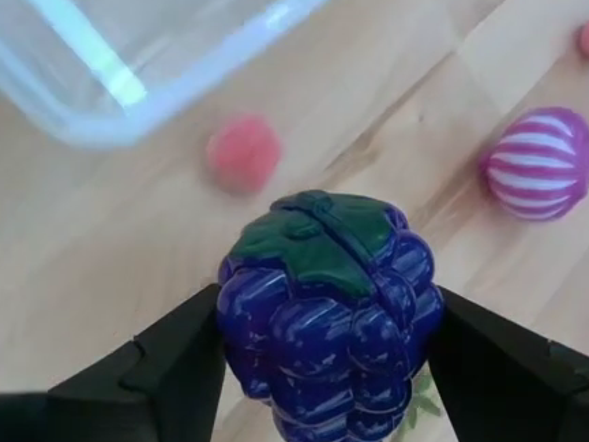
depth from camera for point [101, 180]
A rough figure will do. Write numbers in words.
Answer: Seventeen centimetres
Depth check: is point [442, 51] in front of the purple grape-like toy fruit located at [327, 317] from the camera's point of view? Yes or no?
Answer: No
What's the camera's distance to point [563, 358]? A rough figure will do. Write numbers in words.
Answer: Seven centimetres
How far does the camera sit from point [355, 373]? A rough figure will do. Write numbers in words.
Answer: Eight centimetres
